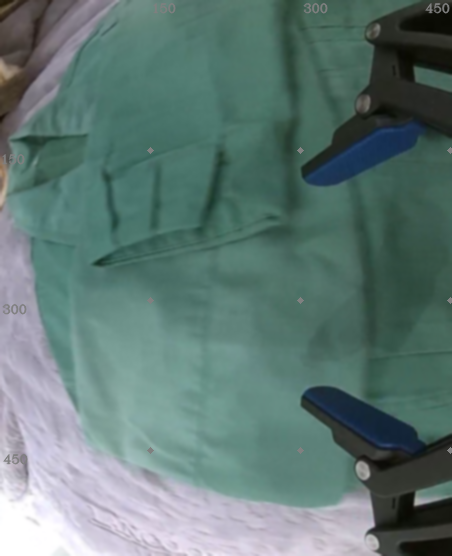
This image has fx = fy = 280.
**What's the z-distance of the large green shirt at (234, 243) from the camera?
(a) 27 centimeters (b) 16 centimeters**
(b) 16 centimeters

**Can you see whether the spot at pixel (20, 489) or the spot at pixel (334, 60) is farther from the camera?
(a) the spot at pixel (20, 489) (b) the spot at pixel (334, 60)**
(a) the spot at pixel (20, 489)

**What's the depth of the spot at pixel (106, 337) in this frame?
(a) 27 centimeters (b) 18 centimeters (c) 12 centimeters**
(b) 18 centimeters

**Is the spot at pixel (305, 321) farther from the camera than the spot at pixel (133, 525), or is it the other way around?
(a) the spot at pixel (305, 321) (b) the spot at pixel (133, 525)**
(b) the spot at pixel (133, 525)

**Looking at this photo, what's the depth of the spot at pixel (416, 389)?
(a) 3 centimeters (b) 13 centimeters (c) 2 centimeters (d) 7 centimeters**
(b) 13 centimeters

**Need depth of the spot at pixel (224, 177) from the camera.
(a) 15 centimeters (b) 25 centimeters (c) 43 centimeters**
(a) 15 centimeters

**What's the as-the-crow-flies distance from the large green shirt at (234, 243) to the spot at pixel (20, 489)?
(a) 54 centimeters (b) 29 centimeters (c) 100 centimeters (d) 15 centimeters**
(a) 54 centimeters

